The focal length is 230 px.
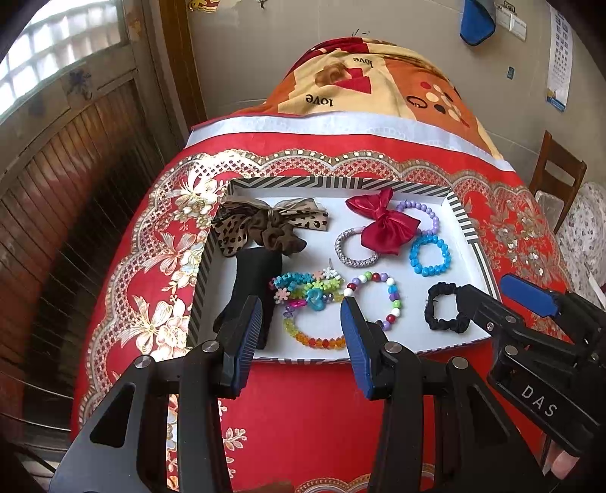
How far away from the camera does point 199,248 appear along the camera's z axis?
28.0 centimetres

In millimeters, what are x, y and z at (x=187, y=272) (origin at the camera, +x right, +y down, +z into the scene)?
(-136, 29, 259)

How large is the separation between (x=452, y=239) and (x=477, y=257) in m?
0.052

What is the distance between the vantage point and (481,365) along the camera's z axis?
178 millimetres

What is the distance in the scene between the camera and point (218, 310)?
8.96 inches

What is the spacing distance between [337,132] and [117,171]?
46.2cm

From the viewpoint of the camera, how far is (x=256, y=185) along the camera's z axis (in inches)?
12.17

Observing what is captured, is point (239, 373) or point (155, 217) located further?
point (155, 217)

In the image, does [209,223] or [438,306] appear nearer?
[438,306]

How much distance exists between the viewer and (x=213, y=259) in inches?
9.65

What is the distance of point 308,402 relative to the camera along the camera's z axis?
0.178 m

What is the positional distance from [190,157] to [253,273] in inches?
10.87

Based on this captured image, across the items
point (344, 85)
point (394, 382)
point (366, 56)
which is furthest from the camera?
point (366, 56)

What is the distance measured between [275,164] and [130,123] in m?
0.390

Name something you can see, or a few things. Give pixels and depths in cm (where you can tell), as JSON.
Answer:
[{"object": "rainbow bracelet", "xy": [313, 341]}, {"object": "folded patterned blanket", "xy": [379, 83], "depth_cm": 37.3}, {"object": "red bow", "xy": [386, 224], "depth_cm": 27.0}, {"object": "black block", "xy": [250, 292]}, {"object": "blue bead bracelet", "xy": [430, 254]}, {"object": "multicoloured bead bracelet", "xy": [379, 300]}]

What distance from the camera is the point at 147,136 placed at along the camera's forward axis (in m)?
0.448

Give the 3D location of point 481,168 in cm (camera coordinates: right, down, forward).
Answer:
(35.1, -15.4, 33.1)

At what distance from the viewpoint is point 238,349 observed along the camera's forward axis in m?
0.078
